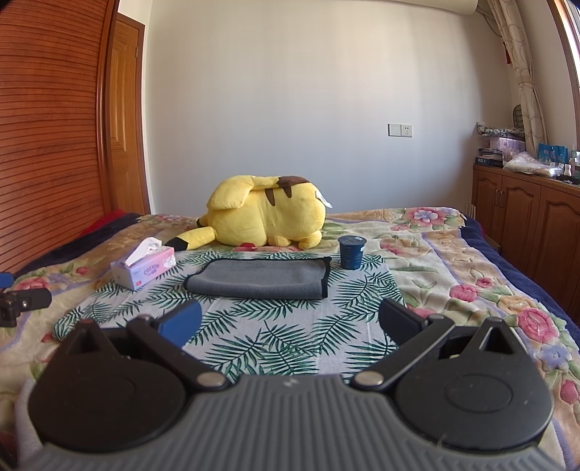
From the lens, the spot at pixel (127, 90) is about one hundred forty-seven centimetres away.
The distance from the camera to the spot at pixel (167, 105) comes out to one hundred sixty-seven centimetres.
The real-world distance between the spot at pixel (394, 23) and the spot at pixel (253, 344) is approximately one hundred ninety-eight centimetres.
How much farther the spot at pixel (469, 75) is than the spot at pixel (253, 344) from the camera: ninety-three centimetres.
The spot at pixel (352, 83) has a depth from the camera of one hundred forty-seven centimetres.
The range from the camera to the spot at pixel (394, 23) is one hundred twenty-seven centimetres.
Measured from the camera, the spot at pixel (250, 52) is one hundred forty-eight centimetres away.
